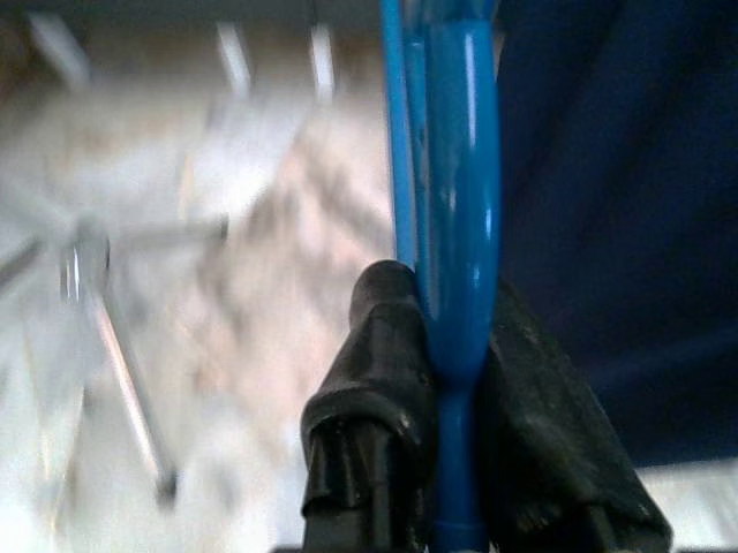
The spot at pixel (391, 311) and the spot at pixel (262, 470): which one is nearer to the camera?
The spot at pixel (391, 311).

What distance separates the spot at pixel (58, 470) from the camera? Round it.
Around 72 cm.

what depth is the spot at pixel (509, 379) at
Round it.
Around 6 cm.

